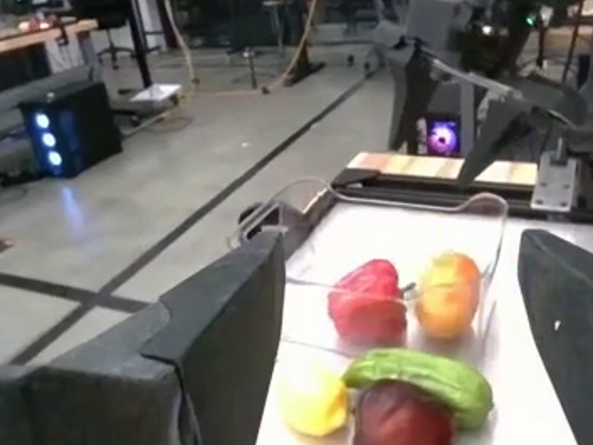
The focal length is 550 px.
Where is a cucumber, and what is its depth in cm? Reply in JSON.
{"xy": [434, 373], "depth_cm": 44.2}
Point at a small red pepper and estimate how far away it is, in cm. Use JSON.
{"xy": [367, 308], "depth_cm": 51.7}
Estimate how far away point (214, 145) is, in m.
3.739
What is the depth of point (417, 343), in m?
0.529
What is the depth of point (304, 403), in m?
0.434
